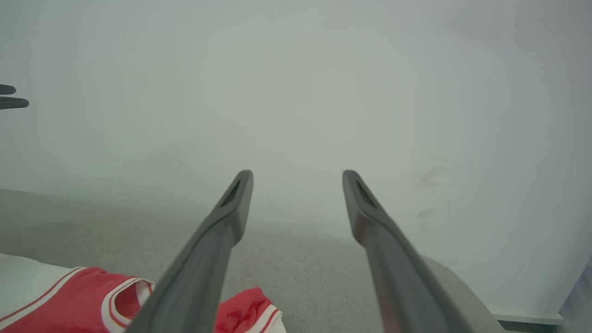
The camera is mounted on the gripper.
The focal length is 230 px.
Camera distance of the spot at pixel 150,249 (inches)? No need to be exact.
From the viewpoint of this photo, the spot at pixel 150,249 is 14 in away.
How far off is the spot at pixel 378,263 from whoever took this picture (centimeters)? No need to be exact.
The z-distance from the camera to the spot at pixel 378,263 is 7 cm.
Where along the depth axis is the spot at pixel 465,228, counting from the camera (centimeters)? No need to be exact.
Looking through the camera, the spot at pixel 465,228 is about 59 cm away.
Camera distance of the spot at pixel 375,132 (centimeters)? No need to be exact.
From the lens, the spot at pixel 375,132 is about 55 cm away.
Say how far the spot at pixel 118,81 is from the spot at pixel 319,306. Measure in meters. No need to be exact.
The spot at pixel 319,306 lies at a distance from the spot at pixel 118,81 of about 0.69 m.
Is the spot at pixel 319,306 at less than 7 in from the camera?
no
